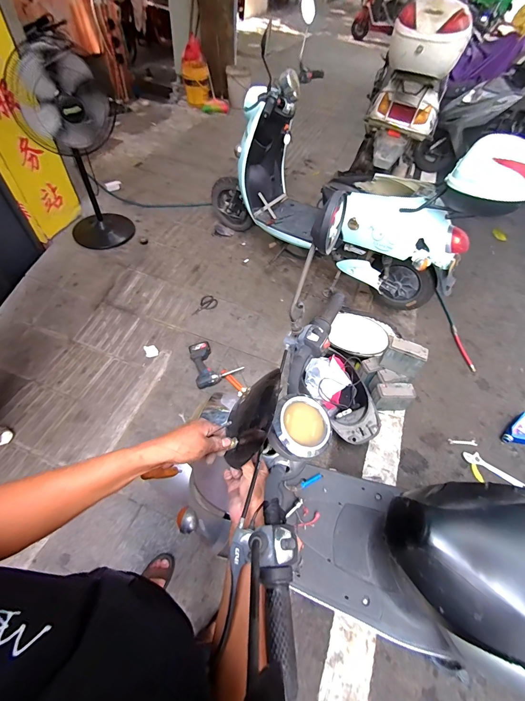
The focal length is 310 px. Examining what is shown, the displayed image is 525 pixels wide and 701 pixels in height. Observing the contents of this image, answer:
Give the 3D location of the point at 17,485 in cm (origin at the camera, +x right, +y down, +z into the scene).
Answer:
(-29.2, 16.1, 37.1)

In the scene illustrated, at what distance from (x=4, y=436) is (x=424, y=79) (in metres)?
2.854

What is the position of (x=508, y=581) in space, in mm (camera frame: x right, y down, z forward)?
(506, 474, 640)

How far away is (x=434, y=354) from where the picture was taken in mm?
1812

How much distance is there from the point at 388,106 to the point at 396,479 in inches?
84.30

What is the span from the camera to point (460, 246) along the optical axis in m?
1.503

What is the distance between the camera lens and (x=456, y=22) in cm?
144.6

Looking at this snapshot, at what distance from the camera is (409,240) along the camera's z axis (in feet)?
4.956

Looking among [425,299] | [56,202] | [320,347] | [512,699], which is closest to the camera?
[320,347]

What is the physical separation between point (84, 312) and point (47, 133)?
37.70 inches

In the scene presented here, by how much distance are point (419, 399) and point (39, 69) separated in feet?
7.754

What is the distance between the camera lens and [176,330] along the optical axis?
184.1 centimetres

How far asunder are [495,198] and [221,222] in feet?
5.487

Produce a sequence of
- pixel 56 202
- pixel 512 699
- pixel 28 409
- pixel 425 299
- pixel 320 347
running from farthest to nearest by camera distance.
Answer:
pixel 56 202 → pixel 425 299 → pixel 28 409 → pixel 512 699 → pixel 320 347

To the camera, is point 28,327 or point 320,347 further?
point 28,327

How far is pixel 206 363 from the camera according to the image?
1759 mm

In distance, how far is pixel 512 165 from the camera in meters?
1.179

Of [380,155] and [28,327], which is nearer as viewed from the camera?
[28,327]

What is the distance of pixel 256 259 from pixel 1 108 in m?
1.590

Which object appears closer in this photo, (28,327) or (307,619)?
(307,619)

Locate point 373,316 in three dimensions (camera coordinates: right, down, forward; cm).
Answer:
(69.0, -21.1, 192.9)

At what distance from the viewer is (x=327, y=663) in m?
1.083

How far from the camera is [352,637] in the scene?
111.8 centimetres
